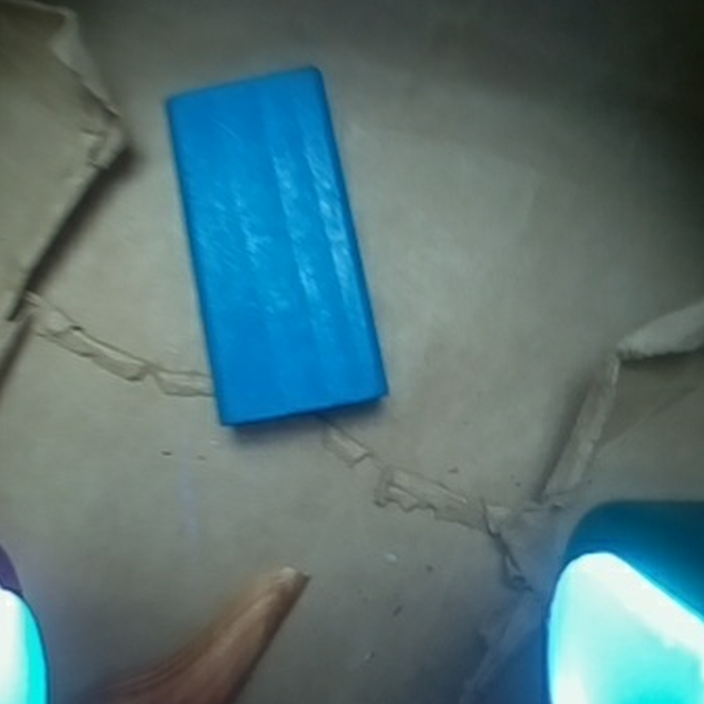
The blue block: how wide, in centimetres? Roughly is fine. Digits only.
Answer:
3
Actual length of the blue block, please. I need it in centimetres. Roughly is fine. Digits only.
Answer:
6
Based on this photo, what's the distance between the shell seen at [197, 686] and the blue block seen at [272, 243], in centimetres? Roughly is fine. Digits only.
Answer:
8
